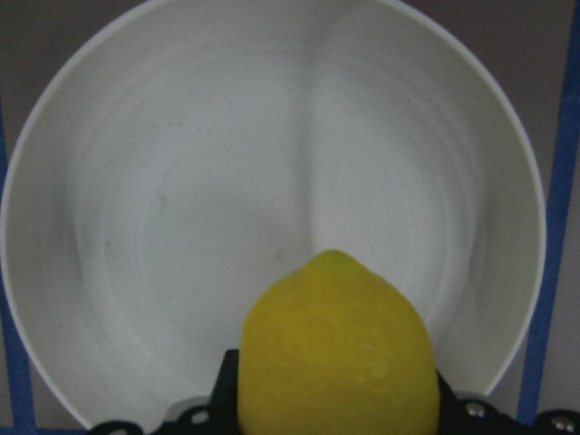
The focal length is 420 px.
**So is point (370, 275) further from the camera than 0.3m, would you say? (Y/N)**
N.

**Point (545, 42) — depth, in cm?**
The depth is 16.4cm.

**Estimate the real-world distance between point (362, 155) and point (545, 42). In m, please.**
About 0.083m.

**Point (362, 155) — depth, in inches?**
6.6in.

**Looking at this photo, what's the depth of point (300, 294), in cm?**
I'd estimate 12.7cm.

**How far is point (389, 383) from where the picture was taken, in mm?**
The depth is 112mm.

